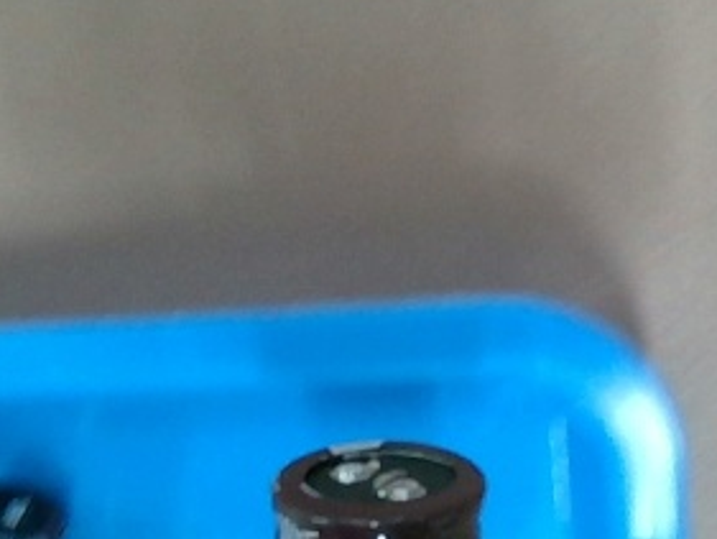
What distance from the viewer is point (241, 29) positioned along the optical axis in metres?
0.22

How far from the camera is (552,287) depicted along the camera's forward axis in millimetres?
216

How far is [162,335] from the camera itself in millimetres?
198

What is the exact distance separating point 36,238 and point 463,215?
3.88 inches

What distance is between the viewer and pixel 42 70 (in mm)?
226

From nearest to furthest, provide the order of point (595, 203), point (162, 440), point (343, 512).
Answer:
point (343, 512)
point (595, 203)
point (162, 440)

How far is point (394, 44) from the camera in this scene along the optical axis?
210 millimetres

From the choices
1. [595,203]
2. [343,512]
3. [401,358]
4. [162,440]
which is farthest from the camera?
[162,440]

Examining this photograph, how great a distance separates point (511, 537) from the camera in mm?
229

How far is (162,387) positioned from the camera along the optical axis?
0.20 m

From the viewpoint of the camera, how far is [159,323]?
198 millimetres

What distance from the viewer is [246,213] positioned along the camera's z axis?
225 mm

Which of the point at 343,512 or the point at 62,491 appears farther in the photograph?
the point at 62,491

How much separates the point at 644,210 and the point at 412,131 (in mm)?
53

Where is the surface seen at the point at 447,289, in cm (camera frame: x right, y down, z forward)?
(2.0, 0.5, 22.0)

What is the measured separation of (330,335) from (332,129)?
50 millimetres

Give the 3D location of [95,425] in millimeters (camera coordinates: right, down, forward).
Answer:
(-62, 37, 242)

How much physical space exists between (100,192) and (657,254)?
125 millimetres

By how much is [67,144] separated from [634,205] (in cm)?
12.6

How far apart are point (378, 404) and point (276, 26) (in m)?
0.09

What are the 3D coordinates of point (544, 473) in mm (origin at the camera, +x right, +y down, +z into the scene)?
(43, 47, 223)

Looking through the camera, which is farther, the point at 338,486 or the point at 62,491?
the point at 62,491

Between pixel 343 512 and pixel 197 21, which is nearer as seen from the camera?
pixel 343 512
